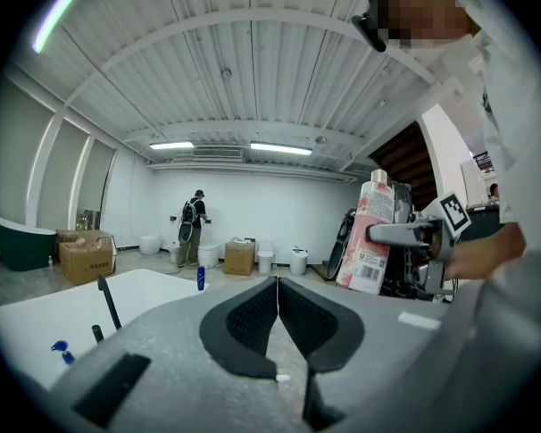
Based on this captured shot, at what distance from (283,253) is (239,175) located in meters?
2.53

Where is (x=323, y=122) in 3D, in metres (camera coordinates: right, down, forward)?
(0.927, -1.658, 1.978)

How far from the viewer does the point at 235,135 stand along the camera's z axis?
8.446 ft

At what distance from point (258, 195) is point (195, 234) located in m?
1.91

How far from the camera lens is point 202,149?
2.87m

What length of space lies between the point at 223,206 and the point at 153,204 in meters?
2.43

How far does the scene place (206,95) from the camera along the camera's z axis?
4.978 ft

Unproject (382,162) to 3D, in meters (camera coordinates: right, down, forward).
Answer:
(2.522, -1.221, 2.356)

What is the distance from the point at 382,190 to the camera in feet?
0.57

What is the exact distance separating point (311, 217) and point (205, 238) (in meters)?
3.04

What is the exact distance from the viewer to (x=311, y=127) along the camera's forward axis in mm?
2109

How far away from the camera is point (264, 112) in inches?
75.53

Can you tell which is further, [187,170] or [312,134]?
[187,170]

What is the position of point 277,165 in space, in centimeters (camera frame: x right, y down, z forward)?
(16.8, -131.9, 334.6)

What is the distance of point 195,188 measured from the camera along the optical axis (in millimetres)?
3675

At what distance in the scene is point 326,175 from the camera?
3321 millimetres

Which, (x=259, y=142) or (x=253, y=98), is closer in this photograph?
(x=253, y=98)

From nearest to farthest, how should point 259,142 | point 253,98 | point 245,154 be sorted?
1. point 253,98
2. point 259,142
3. point 245,154

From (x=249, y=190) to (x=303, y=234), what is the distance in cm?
197.3

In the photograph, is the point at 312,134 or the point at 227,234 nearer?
the point at 312,134

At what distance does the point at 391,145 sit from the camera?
6.294ft

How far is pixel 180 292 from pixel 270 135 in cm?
289.1

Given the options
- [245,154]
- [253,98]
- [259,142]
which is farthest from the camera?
[245,154]
